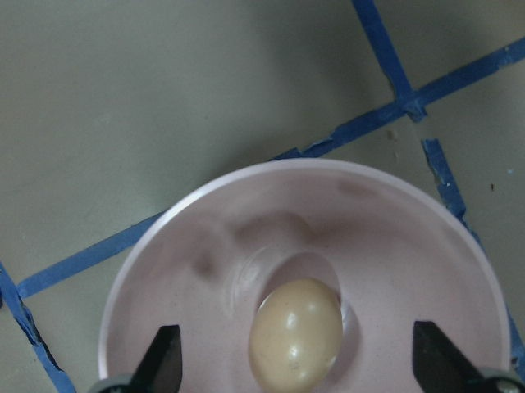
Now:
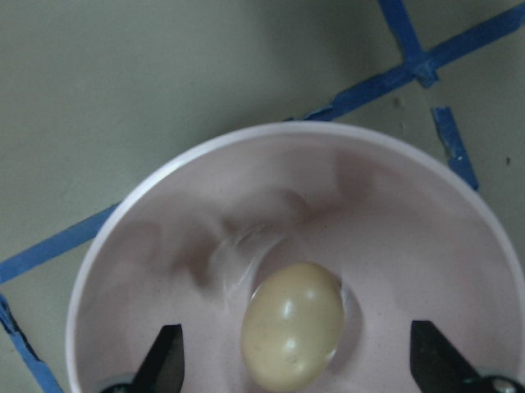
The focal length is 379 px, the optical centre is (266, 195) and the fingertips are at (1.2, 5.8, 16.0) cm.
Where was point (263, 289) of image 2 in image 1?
[269, 302]
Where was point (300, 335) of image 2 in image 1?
[302, 344]
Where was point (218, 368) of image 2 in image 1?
[228, 377]
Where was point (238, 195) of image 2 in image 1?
[247, 218]
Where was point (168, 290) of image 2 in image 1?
[183, 303]
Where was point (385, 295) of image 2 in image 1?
[382, 309]
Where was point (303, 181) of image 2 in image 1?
[305, 206]
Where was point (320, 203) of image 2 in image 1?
[321, 226]
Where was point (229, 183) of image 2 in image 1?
[239, 209]
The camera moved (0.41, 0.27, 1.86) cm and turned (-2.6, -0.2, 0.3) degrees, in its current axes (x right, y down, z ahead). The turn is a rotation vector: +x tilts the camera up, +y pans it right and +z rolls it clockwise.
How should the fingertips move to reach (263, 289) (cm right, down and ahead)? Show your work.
In image 1: (269, 302)
Lens distortion: small
With the camera's turn undone = (269, 302) rotated by (2.6, 0.2, -0.3) degrees = (271, 284)
Shift in x = 271 − 263 = 8 px, too small to triangulate
Depth ≈ 17.0 cm
Right of the camera = (x − centre x) × depth ÷ focal length = (263 − 266) × 17.0 ÷ 379 = -0.1 cm
Down from the camera = (y − centre y) × depth ÷ focal length = (289 − 195) × 17.0 ÷ 379 = 4.2 cm
Offset = (right, down, depth) − fingertips = (-0.1, 4.2, 17.0) − (1.2, 5.8, 16.0) = (-1.3, -1.6, 1.0) cm
Between the fingers? maybe
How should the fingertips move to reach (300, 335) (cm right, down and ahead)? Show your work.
In image 1: (302, 344)
Lens distortion: small, but the point shifts too little to triangulate reliably
Depth ≈ 15.4 cm
Right of the camera = (x − centre x) × depth ÷ focal length = (300 − 266) × 15.4 ÷ 379 = 1.4 cm
Down from the camera = (y − centre y) × depth ÷ focal length = (335 − 195) × 15.4 ÷ 379 = 5.7 cm
Offset = (right, down, depth) − fingertips = (1.4, 5.7, 15.4) − (1.2, 5.8, 16.0) = (0.2, -0.1, -0.6) cm
Between the fingers? yes
